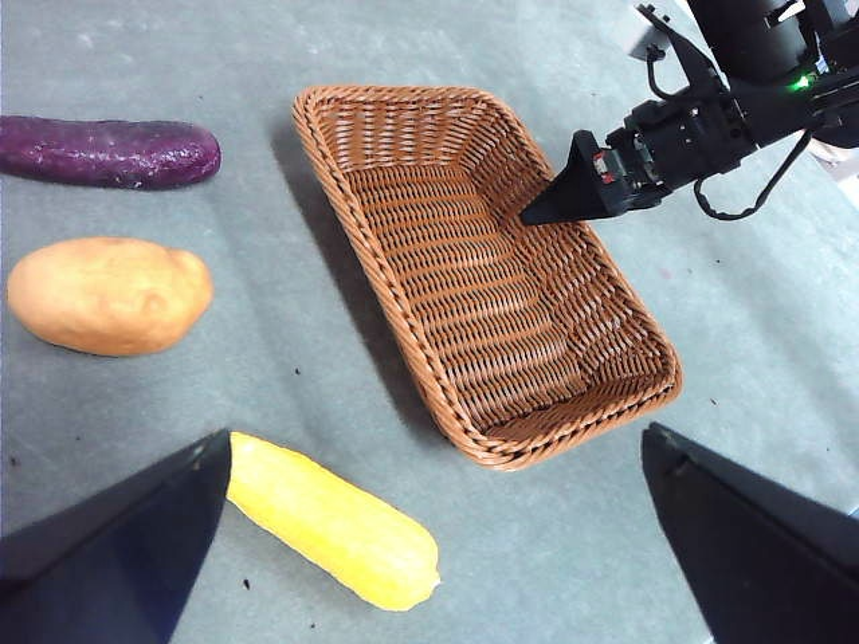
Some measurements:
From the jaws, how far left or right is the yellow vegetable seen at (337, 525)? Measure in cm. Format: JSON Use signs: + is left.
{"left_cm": 5.0}
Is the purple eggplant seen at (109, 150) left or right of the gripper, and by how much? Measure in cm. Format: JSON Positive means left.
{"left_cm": 20.1}
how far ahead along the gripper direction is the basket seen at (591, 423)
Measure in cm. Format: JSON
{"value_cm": 21.5}
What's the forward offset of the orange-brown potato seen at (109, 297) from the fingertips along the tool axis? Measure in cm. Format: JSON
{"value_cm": 17.6}
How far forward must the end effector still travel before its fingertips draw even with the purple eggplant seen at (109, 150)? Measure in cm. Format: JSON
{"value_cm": 27.9}
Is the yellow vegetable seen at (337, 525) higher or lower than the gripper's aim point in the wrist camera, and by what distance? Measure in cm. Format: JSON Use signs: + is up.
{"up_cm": -12.4}
